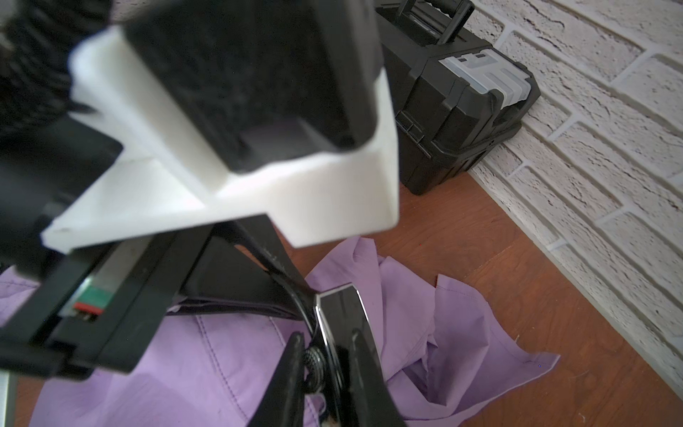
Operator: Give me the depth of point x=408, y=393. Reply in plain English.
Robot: I'd estimate 27.2 centimeters.
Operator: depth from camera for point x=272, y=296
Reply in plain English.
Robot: It's about 10.9 centimeters away.
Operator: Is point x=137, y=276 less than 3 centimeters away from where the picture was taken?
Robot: no
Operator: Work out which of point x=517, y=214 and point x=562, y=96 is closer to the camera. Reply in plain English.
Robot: Point x=562, y=96 is the nearer one.
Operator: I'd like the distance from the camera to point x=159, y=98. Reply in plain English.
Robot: Its depth is about 3.7 centimeters.
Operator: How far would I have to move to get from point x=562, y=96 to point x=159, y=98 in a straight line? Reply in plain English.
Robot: Around 52.6 centimeters.
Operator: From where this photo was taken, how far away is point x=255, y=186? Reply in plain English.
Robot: Approximately 4.4 centimeters.
